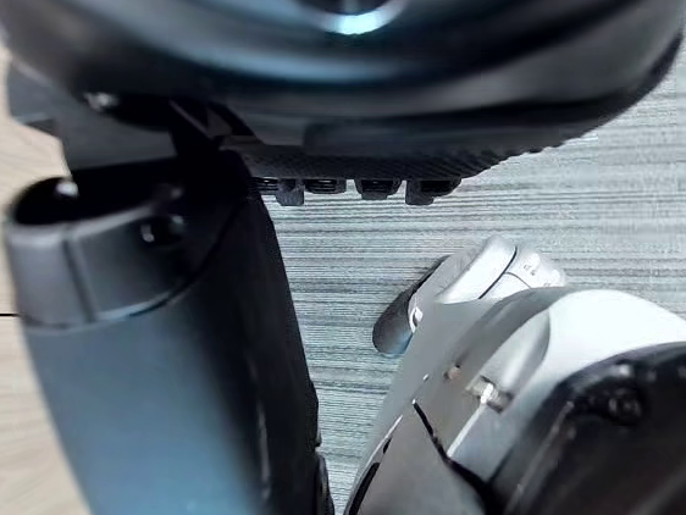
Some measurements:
[INFO] distance camera to the point at column 610, row 322: 65 mm
[INFO] the point at column 427, row 126 depth: 57 mm
[INFO] the point at column 496, row 463-to-point at column 604, row 159 depth gap: 514 mm
[INFO] camera-to-point at column 420, row 499 distance: 63 mm
[INFO] Euclidean distance the point at column 610, row 322 to the point at column 304, row 438: 58 mm
